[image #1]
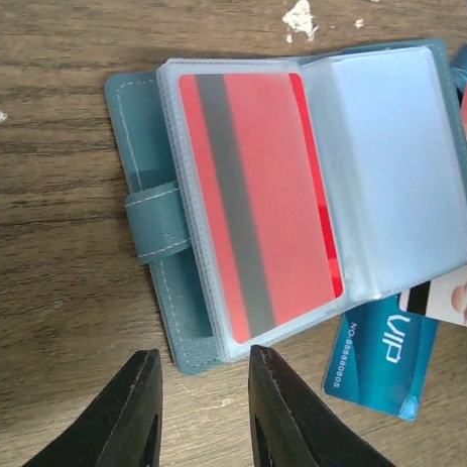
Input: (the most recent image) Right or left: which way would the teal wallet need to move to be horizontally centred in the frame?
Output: right
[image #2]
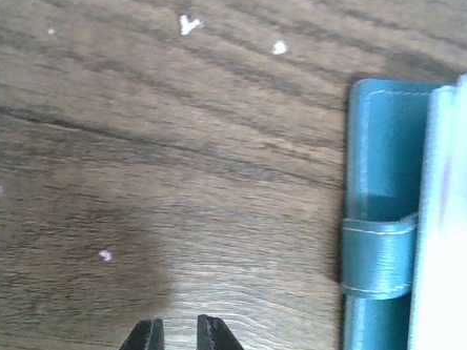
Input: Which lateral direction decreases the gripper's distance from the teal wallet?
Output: right
